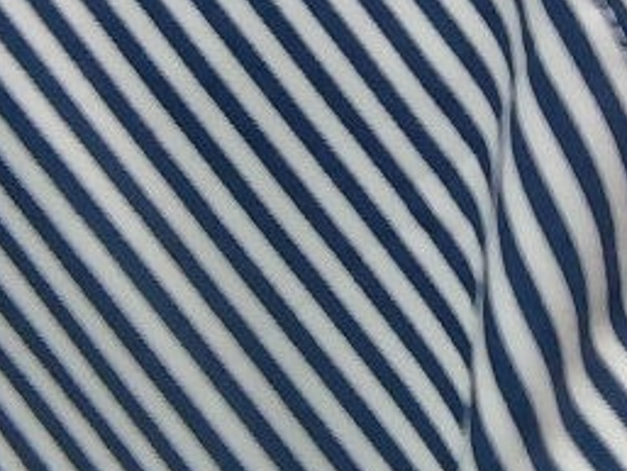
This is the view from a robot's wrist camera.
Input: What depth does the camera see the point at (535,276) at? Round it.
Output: 15 centimetres.
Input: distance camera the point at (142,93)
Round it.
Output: 17 centimetres.
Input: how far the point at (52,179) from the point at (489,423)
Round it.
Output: 7 centimetres.
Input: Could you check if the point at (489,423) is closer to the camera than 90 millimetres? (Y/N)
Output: N.
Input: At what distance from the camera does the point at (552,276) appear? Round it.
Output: 15 centimetres.
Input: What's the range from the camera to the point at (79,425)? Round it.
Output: 17 centimetres.
